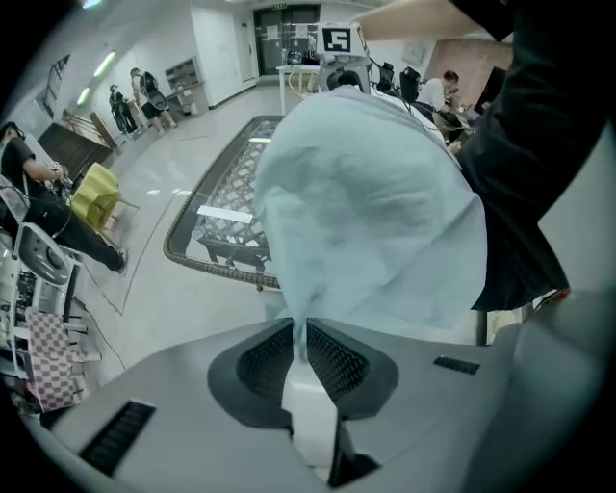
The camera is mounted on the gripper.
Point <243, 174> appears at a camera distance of 0.333 m.
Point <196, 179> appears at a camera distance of 1.229 m.
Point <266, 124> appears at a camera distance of 0.441 m.
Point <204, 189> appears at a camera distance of 0.306 m.
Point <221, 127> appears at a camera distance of 1.710 m.
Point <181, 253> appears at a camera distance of 0.235 m.
